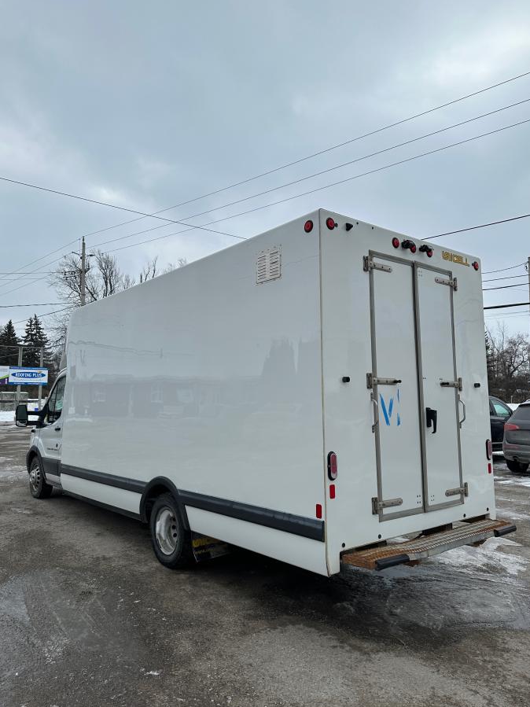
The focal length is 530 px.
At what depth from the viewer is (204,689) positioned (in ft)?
10.6

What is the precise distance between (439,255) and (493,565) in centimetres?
331

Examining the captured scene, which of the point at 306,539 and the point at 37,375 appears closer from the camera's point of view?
the point at 306,539

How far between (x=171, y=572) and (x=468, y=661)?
9.64ft

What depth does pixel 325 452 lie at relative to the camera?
3702mm

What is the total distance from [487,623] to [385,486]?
1.36 m

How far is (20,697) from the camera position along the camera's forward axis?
3172 mm

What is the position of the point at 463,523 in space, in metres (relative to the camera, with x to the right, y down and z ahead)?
(1.91, 1.64, 5.13)

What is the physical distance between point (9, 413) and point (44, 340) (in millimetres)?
42897

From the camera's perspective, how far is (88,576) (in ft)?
17.3

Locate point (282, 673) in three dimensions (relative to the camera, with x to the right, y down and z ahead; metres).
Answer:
(0.11, 2.05, 3.40)

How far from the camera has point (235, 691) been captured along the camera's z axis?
320 cm

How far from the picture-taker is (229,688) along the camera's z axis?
127 inches

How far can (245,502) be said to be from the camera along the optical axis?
433cm

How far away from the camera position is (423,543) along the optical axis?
4128 mm

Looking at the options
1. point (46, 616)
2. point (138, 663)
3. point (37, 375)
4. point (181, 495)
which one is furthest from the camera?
point (37, 375)

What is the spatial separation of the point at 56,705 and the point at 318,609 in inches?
84.6

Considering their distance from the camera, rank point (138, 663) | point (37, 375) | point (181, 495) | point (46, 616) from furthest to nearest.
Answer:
point (37, 375), point (181, 495), point (46, 616), point (138, 663)

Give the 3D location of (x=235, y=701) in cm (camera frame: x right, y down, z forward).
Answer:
(-17, 203, 310)

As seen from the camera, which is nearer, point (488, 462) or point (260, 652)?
point (260, 652)

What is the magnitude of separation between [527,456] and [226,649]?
8.93 metres

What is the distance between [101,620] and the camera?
13.9 ft

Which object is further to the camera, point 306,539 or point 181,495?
point 181,495
